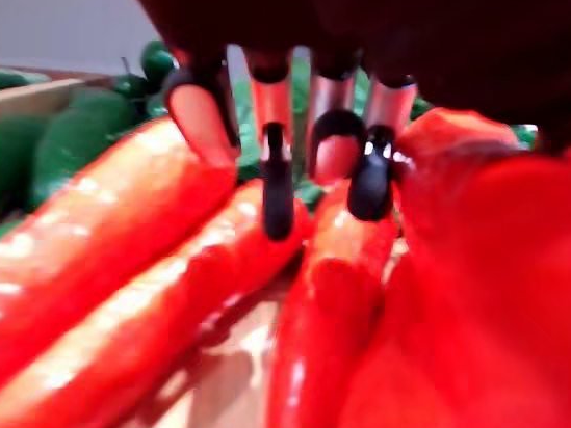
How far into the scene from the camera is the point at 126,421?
92 millimetres

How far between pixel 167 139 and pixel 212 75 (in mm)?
52

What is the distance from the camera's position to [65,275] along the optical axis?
0.317ft

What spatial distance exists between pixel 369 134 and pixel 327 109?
0.049 feet

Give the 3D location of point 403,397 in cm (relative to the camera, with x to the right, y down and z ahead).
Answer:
(2.9, 4.6, 7.6)

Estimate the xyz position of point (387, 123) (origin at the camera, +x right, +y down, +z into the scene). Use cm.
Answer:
(3.2, -2.8, 9.5)

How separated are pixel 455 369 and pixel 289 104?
0.09 m

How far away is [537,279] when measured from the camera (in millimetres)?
47

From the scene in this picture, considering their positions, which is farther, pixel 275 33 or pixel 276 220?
pixel 276 220

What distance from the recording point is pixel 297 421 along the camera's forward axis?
9.4 cm

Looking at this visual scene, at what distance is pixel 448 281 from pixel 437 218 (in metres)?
0.01

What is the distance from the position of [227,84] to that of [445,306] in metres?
0.08

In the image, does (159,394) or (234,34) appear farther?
(159,394)

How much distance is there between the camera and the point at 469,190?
6.5 cm

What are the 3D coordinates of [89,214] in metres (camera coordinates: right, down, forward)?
(-0.062, 0.000, 0.106)

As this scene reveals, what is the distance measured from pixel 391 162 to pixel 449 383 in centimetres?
6.0

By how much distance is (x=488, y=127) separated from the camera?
8.8 cm

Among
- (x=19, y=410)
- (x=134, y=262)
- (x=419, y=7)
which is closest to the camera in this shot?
(x=419, y=7)

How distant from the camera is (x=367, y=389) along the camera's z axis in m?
0.09

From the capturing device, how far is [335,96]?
0.09m

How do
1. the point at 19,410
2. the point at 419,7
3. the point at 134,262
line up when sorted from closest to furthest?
1. the point at 419,7
2. the point at 19,410
3. the point at 134,262

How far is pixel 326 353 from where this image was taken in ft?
0.33

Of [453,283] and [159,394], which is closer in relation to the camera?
[453,283]
